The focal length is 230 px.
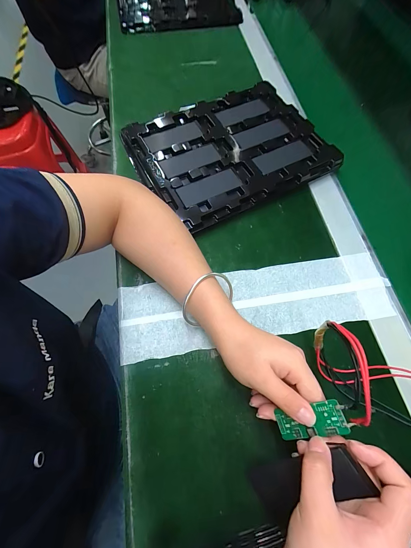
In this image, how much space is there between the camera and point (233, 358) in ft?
0.71

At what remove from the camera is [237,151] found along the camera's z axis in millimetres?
350

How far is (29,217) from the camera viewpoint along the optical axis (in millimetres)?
192

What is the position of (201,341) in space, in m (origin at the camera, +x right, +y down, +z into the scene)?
(-0.005, 0.080, 0.275)

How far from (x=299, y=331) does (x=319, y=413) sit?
10.3 centimetres

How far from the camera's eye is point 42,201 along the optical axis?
0.20 meters

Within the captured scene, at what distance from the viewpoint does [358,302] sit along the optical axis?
29.7cm

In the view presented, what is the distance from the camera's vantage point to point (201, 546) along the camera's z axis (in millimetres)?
209

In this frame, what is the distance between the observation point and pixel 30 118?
0.77 meters

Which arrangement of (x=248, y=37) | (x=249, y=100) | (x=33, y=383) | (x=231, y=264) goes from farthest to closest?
(x=248, y=37) > (x=249, y=100) > (x=231, y=264) > (x=33, y=383)

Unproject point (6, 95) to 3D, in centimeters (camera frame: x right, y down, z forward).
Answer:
(-66.0, -59.1, 77.5)

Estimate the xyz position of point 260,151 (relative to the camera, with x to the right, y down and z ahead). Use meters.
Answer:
(0.087, -0.194, 0.371)

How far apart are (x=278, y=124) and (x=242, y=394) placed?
1.335 feet

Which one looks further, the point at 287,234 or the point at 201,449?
the point at 287,234

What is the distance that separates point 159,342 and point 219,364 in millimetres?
73

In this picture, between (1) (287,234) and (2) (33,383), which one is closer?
(2) (33,383)

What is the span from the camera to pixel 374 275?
310mm

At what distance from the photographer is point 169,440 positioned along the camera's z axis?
23.9 centimetres

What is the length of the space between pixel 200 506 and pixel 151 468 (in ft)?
0.19

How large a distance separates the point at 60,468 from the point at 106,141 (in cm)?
163.4

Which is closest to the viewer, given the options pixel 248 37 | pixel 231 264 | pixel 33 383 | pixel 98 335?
pixel 33 383

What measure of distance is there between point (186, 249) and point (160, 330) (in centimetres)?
10.1

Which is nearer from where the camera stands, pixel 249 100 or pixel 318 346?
pixel 318 346
